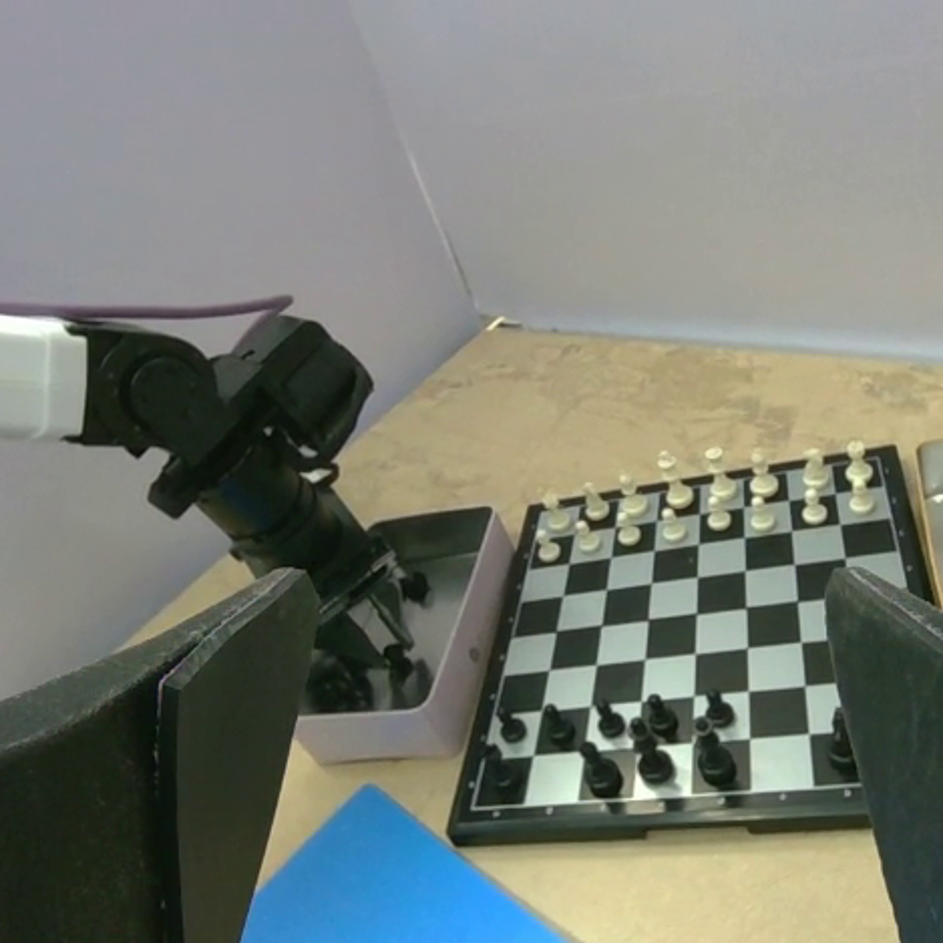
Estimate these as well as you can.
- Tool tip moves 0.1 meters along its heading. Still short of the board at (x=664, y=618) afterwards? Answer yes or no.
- Yes
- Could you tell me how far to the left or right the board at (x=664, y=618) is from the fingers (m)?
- 0.057 meters right, roughly.
